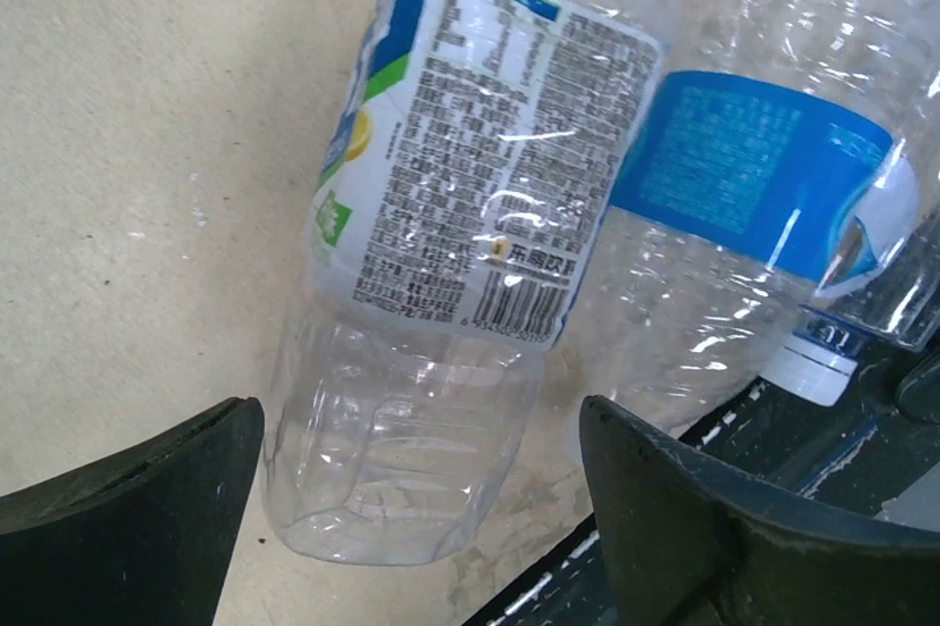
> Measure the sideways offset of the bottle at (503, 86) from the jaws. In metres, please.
Maybe 0.018 m to the right.
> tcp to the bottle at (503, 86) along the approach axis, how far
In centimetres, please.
Around 2.1 cm to go.
